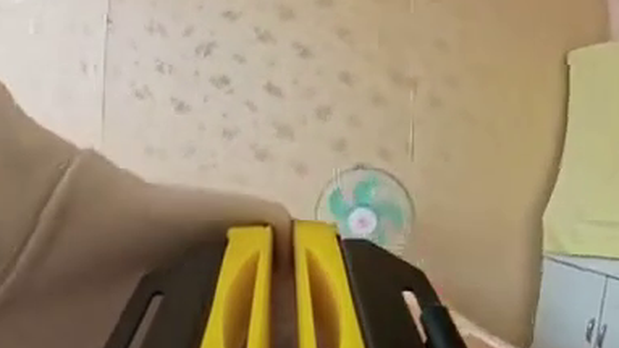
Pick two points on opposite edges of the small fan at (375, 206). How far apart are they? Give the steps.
Actual size ~ 38.3 cm
Edge pixels: (326, 192), (412, 218)
Apparent size = sqrt((412 - 326)**2 + (218 - 192)**2) = 90 px
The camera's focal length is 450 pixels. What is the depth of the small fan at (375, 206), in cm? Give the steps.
Depth = focal length * actual size / apparent size = 450 * 38.3 / 90 = 191.5 cm
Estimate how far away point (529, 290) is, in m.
2.345
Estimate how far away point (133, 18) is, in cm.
190.4
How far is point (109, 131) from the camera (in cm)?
195.1
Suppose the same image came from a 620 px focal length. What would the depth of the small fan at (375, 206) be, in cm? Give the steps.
Depth = focal length * actual size / apparent size = 620 * 38.3 / 90 = 263.8 cm
